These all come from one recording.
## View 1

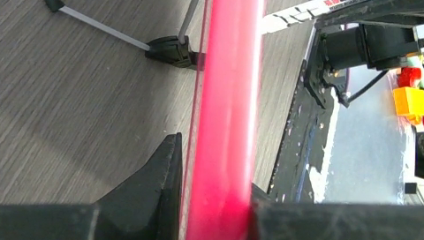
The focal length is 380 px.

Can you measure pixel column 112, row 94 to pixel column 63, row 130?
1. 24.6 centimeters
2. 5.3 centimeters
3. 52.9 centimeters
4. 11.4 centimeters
2.

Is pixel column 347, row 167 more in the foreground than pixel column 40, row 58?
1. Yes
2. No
2.

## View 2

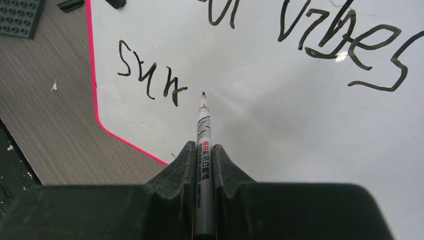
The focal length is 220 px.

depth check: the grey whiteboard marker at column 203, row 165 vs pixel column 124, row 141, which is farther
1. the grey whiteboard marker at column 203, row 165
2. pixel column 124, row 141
2.

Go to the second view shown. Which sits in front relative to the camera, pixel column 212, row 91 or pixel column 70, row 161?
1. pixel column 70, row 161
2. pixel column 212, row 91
2.

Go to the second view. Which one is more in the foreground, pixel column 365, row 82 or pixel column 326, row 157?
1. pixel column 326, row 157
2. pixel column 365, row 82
2.

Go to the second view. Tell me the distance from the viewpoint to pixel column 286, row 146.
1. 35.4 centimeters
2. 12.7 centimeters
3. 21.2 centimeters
3.

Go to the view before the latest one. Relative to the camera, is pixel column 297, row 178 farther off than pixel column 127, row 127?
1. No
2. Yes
2.

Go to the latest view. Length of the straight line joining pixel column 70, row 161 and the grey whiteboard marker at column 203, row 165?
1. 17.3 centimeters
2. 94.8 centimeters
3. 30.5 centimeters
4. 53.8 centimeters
3.

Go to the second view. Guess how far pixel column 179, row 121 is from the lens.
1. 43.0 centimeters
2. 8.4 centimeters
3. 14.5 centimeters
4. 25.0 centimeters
4.

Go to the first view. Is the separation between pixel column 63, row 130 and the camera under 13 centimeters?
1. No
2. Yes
1.

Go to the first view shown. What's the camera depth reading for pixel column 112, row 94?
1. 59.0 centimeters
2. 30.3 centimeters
2.

